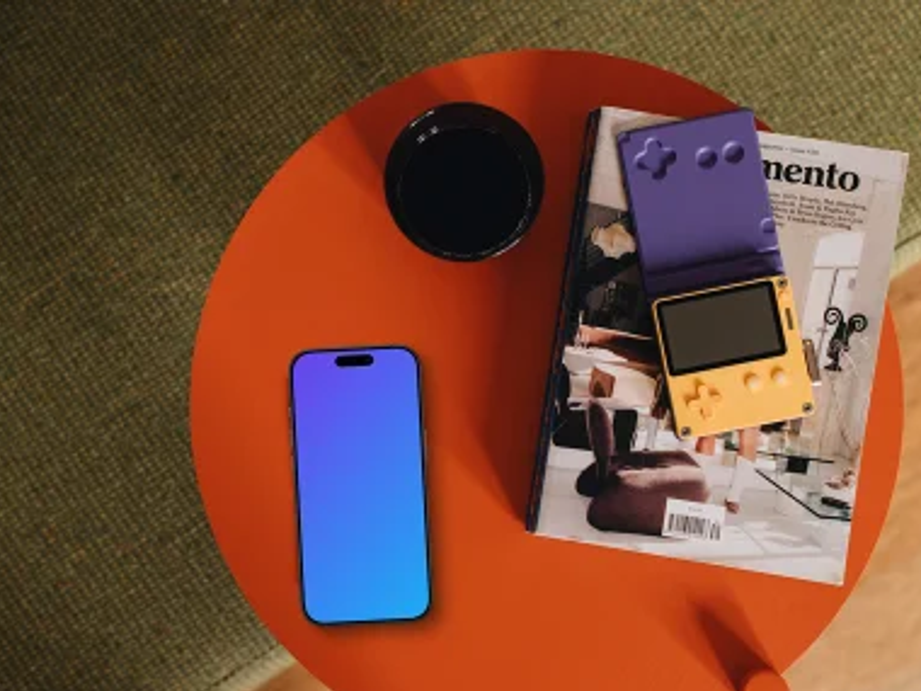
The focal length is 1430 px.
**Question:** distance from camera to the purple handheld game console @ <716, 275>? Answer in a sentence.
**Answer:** The estimated depth of the purple handheld game console @ <716, 275> from the camera is 77.5 cm.

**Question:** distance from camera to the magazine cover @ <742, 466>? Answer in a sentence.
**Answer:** The estimated depth of the magazine cover @ <742, 466> from the camera is 78.7 cm.

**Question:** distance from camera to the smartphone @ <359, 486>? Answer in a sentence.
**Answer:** The estimated depth of the smartphone @ <359, 486> from the camera is 81.0 cm.

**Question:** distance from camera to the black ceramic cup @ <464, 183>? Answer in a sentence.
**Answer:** The estimated depth of the black ceramic cup @ <464, 183> from the camera is 77.2 cm.

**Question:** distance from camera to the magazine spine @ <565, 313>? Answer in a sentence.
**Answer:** The estimated depth of the magazine spine @ <565, 313> from the camera is 78.3 cm.

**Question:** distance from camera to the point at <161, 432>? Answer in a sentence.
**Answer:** The estimated depth of the point at <161, 432> from the camera is 102.0 cm.

